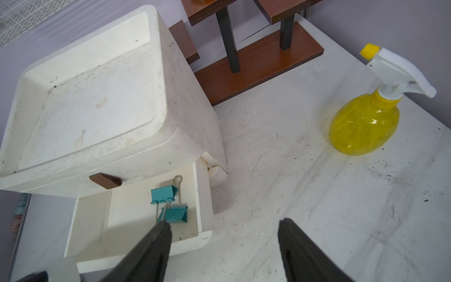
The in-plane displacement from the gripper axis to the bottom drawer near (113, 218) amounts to 227 mm to the left and 197 mm down.
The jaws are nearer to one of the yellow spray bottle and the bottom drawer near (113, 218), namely the yellow spray bottle.
